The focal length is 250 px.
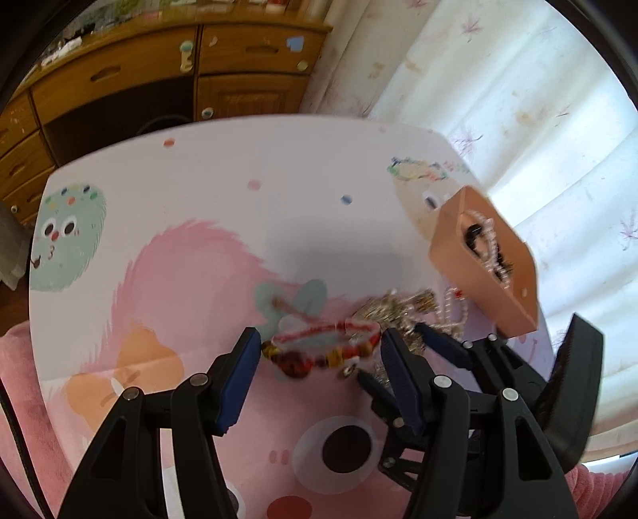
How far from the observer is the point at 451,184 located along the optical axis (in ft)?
1.081

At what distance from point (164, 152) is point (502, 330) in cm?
44.5

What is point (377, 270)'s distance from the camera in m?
0.216

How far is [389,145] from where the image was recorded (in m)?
0.310

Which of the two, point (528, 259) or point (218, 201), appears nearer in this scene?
point (218, 201)

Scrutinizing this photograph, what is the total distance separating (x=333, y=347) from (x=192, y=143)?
0.239 meters

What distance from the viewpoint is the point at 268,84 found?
1.798 ft

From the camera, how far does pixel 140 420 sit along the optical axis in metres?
0.047

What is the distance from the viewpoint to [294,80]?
0.564 metres

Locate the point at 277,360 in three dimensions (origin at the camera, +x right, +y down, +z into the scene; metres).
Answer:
(-0.028, 0.062, 0.160)

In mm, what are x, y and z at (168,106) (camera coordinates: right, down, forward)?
(-471, -518, 537)

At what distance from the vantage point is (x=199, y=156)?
20.3 cm

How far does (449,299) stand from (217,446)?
0.248m

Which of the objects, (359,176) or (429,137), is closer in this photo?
(359,176)

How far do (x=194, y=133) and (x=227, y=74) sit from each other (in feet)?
1.519

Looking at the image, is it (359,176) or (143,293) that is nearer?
(143,293)

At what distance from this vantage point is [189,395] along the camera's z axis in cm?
6.1

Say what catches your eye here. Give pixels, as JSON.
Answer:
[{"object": "red beaded bracelet", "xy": [325, 347]}]
